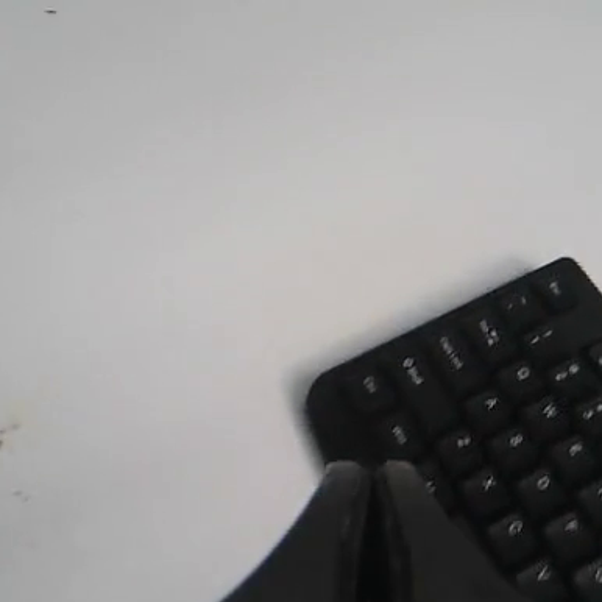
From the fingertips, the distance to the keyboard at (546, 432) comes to 8.0 inches.
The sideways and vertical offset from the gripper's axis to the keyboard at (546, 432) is 3.0 inches to the right and 2.7 inches down.
